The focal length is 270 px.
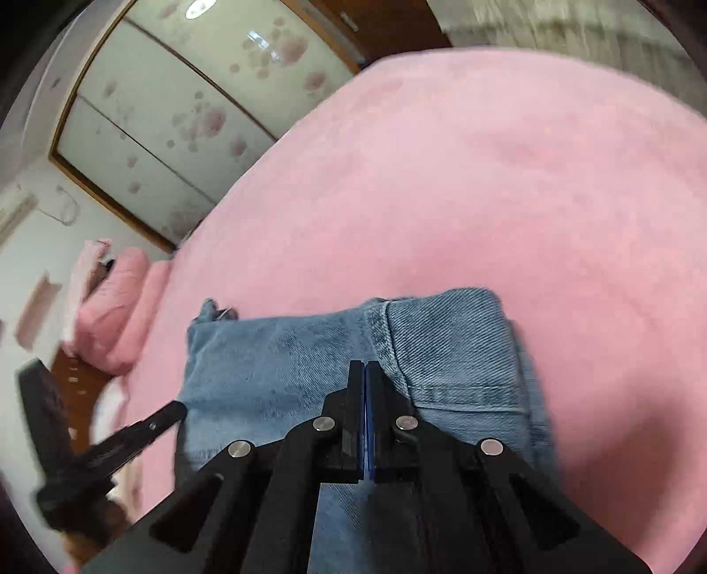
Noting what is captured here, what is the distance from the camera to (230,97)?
1.475m

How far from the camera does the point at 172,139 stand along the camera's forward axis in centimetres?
152.1

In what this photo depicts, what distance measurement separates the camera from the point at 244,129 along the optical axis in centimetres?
172.9

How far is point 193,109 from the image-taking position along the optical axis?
1.418 meters

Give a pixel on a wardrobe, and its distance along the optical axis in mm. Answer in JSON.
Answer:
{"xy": [176, 110], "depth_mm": 1358}

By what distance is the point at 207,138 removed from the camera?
5.443 ft

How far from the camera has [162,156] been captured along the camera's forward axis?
1582 millimetres

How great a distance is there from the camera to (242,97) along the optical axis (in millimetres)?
1514

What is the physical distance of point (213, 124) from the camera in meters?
1.587
